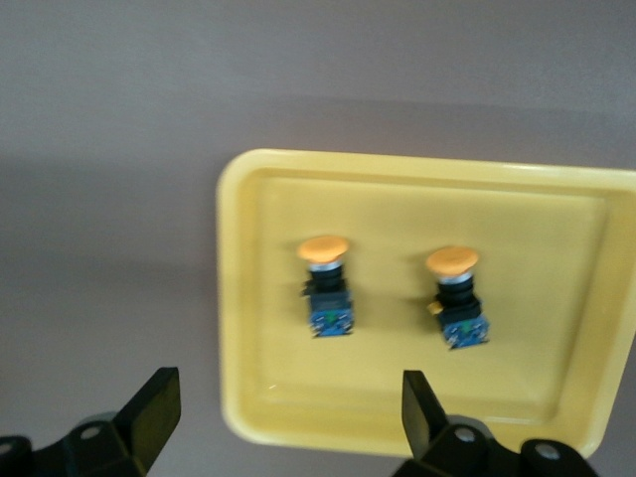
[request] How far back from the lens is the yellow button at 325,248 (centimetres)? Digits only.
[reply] 29.9
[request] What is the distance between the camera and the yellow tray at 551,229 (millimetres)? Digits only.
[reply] 312
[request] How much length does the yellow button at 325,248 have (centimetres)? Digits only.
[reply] 3.9
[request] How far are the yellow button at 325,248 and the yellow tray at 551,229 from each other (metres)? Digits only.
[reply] 0.186
